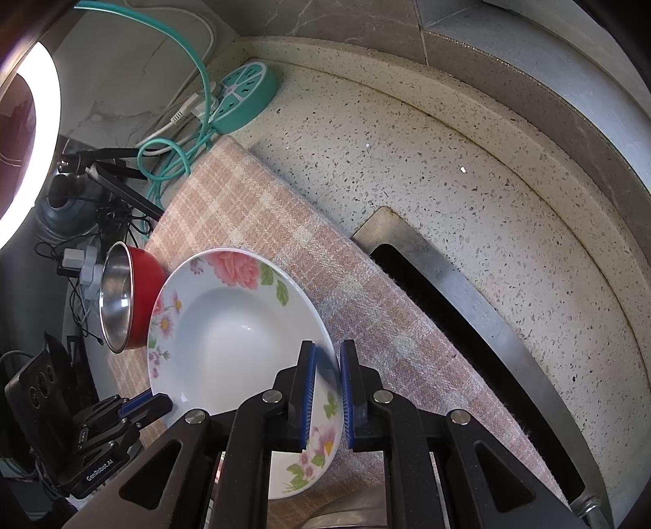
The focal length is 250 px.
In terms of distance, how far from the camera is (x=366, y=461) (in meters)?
0.135

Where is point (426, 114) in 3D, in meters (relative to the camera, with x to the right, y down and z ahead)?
(0.089, -0.151, 0.176)

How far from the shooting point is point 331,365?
0.117 meters

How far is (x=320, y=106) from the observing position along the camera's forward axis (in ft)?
0.717

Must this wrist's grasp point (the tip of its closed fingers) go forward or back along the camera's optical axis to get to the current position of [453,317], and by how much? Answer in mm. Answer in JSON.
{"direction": "forward", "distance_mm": 25}

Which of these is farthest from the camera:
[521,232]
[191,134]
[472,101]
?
[191,134]

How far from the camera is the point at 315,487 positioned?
0.144 meters

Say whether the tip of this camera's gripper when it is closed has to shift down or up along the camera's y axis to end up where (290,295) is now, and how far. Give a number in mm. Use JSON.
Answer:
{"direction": "up", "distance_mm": 30}

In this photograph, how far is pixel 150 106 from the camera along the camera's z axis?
10.22 inches

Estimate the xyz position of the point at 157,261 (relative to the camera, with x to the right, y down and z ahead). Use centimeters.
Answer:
(-17.0, -2.1, 21.0)

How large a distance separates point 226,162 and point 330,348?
200mm

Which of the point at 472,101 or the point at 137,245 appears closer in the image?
the point at 472,101

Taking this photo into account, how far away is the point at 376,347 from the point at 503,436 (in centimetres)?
10.6

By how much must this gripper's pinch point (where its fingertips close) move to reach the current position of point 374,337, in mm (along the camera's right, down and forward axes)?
(27, -4, 17)

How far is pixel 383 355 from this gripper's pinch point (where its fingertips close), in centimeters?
3.6

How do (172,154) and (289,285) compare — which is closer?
(289,285)

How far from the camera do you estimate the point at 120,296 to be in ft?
0.725

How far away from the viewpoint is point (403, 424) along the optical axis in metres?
0.062

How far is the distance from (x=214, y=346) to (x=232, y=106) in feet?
0.887

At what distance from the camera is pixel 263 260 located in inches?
5.41

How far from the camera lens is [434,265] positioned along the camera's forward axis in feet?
0.536

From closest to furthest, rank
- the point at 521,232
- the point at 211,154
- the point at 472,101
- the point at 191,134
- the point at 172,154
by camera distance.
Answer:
1. the point at 472,101
2. the point at 521,232
3. the point at 211,154
4. the point at 191,134
5. the point at 172,154

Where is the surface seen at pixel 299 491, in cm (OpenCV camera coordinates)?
(-1.6, 12.4, 11.0)

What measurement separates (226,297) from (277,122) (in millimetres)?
203

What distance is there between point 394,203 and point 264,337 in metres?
0.137

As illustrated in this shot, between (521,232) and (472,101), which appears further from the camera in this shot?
(521,232)

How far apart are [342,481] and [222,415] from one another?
0.127 metres
